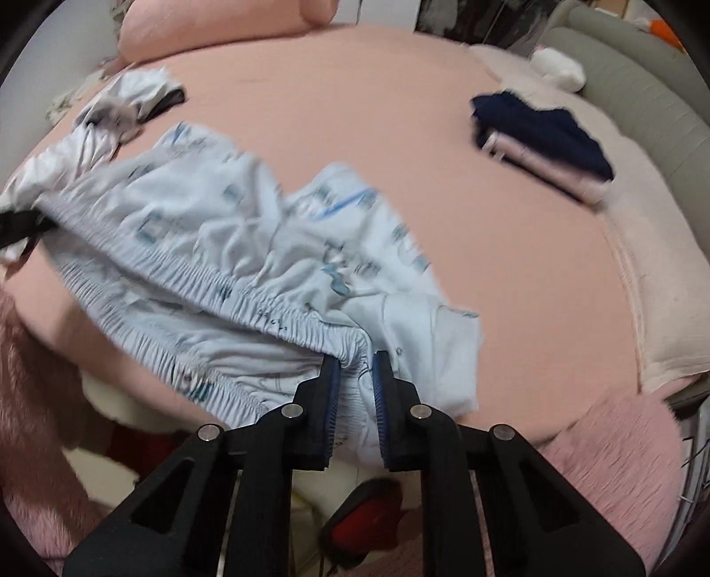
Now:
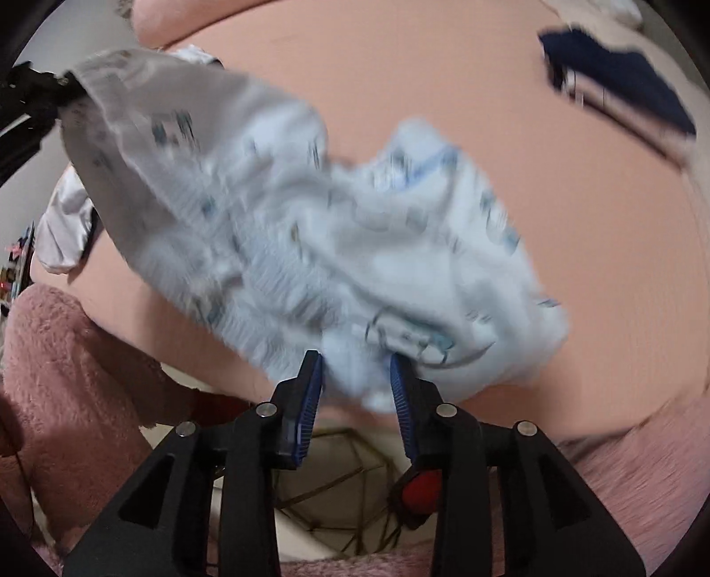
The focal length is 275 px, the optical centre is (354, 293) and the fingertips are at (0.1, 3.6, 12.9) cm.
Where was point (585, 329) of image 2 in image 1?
[498, 340]
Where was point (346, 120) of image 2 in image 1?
[282, 159]
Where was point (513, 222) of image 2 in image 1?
[423, 251]
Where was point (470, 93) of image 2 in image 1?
[397, 146]
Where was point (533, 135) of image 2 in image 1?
[450, 183]
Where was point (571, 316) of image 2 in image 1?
[480, 326]
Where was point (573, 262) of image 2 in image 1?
[480, 283]
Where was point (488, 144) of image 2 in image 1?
[406, 189]
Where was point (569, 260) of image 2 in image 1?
[477, 281]
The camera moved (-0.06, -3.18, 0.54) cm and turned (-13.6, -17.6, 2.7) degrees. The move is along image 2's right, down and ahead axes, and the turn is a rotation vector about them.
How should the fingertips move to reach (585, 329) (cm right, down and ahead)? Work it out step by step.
Same point in image 1: (498, 340)
Lens distortion: too large to triangulate
Depth: about 13.4 cm
Right of the camera: about 15.5 cm
Down from the camera: about 2.4 cm
Offset = (right, down, depth) - fingertips = (15.5, 2.4, 13.4) - (0.1, 3.6, 12.9) = (15.4, -1.2, 0.5) cm
Between the fingers? no
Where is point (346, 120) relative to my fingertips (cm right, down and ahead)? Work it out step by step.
Same point in image 1: (282, 159)
Lens distortion: too large to triangulate
Depth: about 21.3 cm
Right of the camera: about -0.7 cm
Down from the camera: about -15.6 cm
Offset = (right, down, depth) - fingertips = (-0.7, -15.6, 21.3) - (0.1, 3.6, 12.9) = (-0.8, -19.2, 8.4) cm
Between the fingers? no
